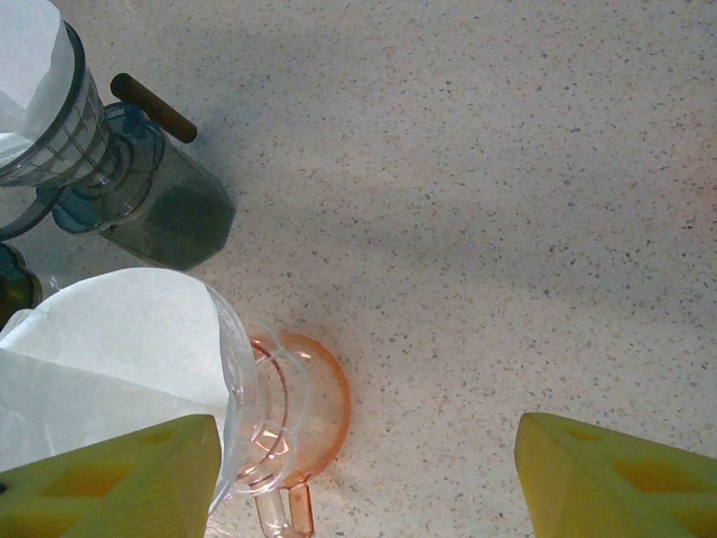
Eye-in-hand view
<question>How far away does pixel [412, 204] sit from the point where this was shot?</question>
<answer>13.4 in.</answer>
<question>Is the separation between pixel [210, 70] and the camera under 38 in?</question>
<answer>Yes</answer>
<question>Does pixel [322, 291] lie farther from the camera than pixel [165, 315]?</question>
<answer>Yes</answer>
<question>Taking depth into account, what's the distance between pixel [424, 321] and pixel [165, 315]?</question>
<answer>Estimated: 7.3 in.</answer>
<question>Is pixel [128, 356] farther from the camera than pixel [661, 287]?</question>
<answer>No</answer>
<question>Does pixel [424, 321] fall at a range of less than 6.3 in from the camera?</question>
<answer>No</answer>
